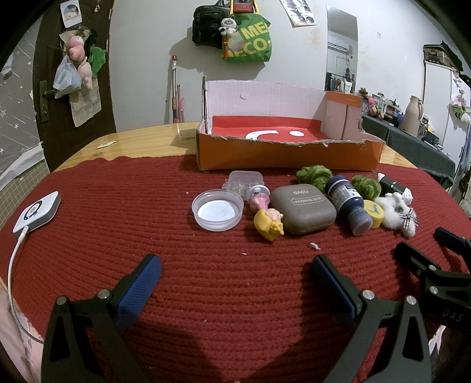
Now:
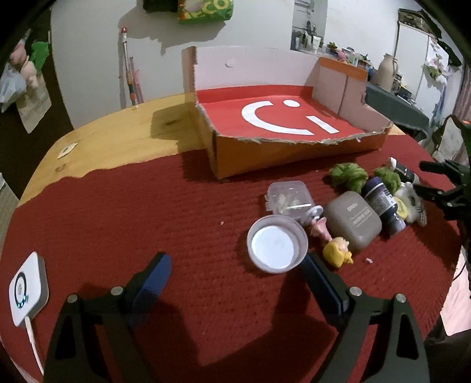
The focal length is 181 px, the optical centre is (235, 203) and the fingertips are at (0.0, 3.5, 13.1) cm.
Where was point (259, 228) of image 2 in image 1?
[210, 200]
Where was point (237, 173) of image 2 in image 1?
[216, 168]
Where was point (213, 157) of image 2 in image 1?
[197, 152]
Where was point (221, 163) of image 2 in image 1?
[202, 157]
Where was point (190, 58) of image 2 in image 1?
[203, 85]
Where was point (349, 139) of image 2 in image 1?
[315, 143]
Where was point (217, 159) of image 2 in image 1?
[199, 153]
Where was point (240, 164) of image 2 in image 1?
[216, 159]
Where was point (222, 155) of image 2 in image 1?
[202, 149]
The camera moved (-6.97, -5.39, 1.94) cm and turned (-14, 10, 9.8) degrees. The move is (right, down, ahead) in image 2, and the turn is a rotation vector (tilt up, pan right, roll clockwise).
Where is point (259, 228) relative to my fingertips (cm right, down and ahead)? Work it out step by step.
In image 1: (210, 200)
Lens distortion: small
Without the rotation = (210, 200) rotated by (14, -10, -9.8) degrees = (171, 161)
Parallax in x = 171 - 259 = -88 px
Pixels from centre = 171 - 235 = -64 px
Depth = (focal length * move right - pixels from centre * move ahead) / parallax = (181 * (-6.97) - (-64) * 1.94) / (-88) = (-1261.57 - (-124.16)) / (-88) = -1137.41 / (-88) = 12.9 cm
Right of the camera = (x - centre x) * depth / focal length = (259 - 235) * 12.9 / 181 = 1.7 cm
Down from the camera = (y - centre y) * depth / focal length = (228 - 203) * 12.9 / 181 = 1.8 cm
From the fingertips = (right, down, depth) - fingertips = (1.7, 1.8, 12.9) - (0.0, 3.5, 13.1) = (1.7, -1.7, -0.2) cm
Is that point where the fingertips would close? maybe
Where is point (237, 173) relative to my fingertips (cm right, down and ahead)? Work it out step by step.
In image 1: (216, 168)
Lens distortion: small
Without the rotation = (216, 168) rotated by (14, -10, -9.8) degrees = (170, 124)
Parallax in x = 170 - 237 = -67 px
Pixels from centre = 170 - 235 = -65 px
Depth = (focal length * move right - pixels from centre * move ahead) / parallax = (181 * (-6.97) - (-65) * 1.94) / (-67) = (-1261.57 - (-126.1)) / (-67) = -1135.47 / (-67) = 16.9 cm
Right of the camera = (x - centre x) * depth / focal length = (237 - 235) * 16.9 / 181 = 0.2 cm
Down from the camera = (y - centre y) * depth / focal length = (173 - 203) * 16.9 / 181 = -2.8 cm
From the fingertips = (right, down, depth) - fingertips = (0.2, -2.8, 16.9) - (0.0, 3.5, 13.1) = (0.2, -6.3, 3.8) cm
Is that point where the fingertips would close? no
